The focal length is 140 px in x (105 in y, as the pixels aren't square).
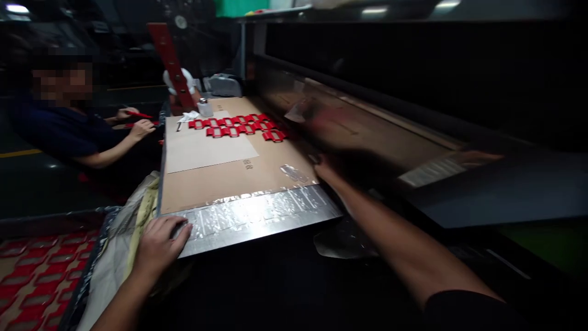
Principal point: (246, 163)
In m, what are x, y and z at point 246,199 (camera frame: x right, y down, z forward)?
(0.000, 0.133, 0.406)

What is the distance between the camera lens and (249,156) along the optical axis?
1.733ft

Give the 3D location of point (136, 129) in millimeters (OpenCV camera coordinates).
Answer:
(-467, -195, 614)

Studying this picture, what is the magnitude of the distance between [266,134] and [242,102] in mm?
433

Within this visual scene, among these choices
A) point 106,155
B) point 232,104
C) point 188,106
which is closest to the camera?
point 106,155

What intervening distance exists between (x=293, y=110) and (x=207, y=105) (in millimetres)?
405

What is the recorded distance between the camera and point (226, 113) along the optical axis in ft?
2.49

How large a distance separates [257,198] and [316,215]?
16.1 centimetres

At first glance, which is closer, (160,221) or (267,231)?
(160,221)

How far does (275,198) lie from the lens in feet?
1.34

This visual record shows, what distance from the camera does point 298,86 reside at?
53.4 centimetres

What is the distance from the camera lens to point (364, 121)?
1.147 ft

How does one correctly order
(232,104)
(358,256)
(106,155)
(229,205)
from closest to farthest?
1. (229,205)
2. (358,256)
3. (106,155)
4. (232,104)

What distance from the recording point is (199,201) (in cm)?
40.4

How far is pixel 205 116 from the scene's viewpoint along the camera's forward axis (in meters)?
0.74

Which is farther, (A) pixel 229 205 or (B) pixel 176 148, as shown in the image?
(B) pixel 176 148

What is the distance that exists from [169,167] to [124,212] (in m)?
0.22

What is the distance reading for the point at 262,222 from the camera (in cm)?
36.0

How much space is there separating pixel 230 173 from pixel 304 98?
1.429ft

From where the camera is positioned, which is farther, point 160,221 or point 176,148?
point 176,148

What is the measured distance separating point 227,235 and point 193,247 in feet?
0.26

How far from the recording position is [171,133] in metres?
0.63

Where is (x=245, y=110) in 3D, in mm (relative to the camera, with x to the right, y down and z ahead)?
(-5, -385, 787)
